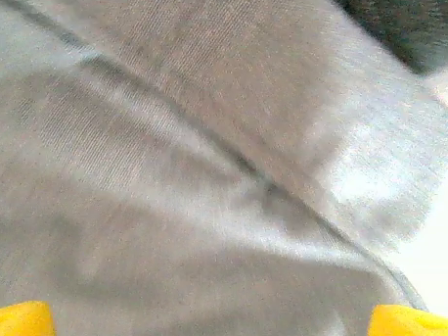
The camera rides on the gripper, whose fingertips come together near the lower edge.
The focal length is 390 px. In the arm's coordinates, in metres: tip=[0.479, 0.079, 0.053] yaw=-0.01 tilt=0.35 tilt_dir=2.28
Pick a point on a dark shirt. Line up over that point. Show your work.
Dark shirt: at (404, 5)
Going straight down, the gripper lands at: (240, 259)
Offset right in the image ~ 0.042 m
Offset up in the image ~ 0.076 m
Image right, in the arm's axes = (cos(yaw), sin(yaw)) = (cos(-0.01), sin(-0.01)) = (1.000, -0.010)
Image up, in the arm's axes = (-sin(yaw), cos(yaw)) = (0.010, 1.000)
Move = offset right * image right + offset up * image up = 0.042 * (1.000, -0.010) + 0.076 * (0.010, 1.000) = (0.043, 0.076) m
Target = tip + move = (0.479, 0.079) + (0.043, 0.076) = (0.522, 0.155) m
Distance to move = sqrt(0.043**2 + 0.076**2) = 0.087 m
Lined up to begin with (within 0.02 m)? 0.087 >= 0.02, so no
